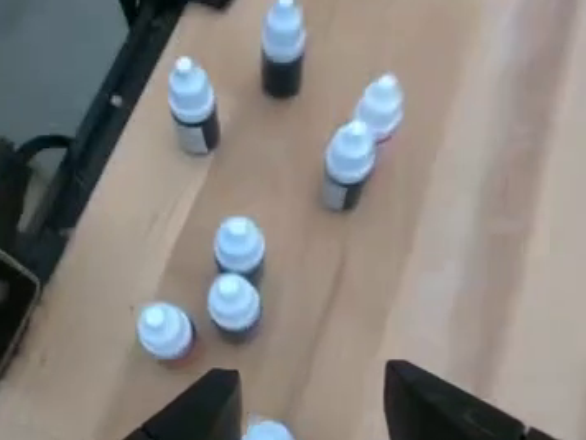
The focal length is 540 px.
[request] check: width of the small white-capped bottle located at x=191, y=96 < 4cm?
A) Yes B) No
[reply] A)
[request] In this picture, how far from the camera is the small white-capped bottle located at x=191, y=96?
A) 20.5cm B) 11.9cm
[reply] A)
